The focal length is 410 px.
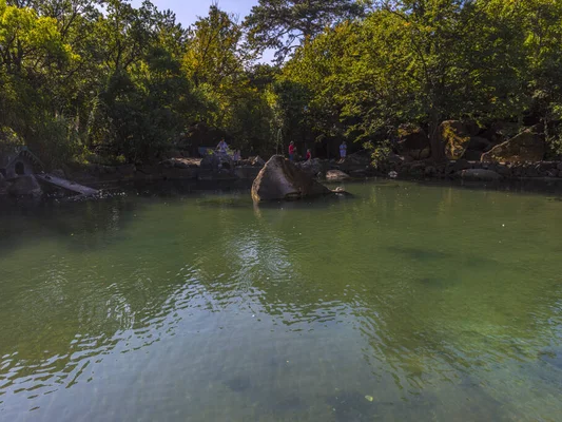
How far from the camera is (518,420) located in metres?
3.16

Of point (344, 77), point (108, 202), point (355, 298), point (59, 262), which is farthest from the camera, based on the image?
point (344, 77)

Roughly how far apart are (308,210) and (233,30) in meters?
31.1

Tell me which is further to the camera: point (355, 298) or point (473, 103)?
point (473, 103)

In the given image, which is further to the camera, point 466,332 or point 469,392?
point 466,332

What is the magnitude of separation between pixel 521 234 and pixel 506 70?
15.9m

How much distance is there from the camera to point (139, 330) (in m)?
4.73

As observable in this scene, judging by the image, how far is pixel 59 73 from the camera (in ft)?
69.7

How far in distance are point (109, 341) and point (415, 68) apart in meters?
22.4

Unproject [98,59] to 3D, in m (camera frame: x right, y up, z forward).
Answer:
(-10.92, 9.06, 24.47)

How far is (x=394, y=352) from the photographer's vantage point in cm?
420

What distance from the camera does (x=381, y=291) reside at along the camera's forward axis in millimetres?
5872

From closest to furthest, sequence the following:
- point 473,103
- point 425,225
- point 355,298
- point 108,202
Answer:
point 355,298 < point 425,225 < point 108,202 < point 473,103

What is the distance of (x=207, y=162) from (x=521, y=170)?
18.2 metres

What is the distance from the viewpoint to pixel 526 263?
7077 millimetres

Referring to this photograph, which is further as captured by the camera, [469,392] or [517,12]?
[517,12]

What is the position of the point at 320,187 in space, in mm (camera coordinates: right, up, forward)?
(1552, 947, 16491)

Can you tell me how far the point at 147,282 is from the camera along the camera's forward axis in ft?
20.7

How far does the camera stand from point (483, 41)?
2129 cm

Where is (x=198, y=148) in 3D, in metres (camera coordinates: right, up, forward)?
(-6.96, 5.31, 34.76)

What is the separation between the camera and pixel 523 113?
23.9 meters

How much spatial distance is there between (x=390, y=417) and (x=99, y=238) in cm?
786

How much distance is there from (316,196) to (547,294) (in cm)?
1069
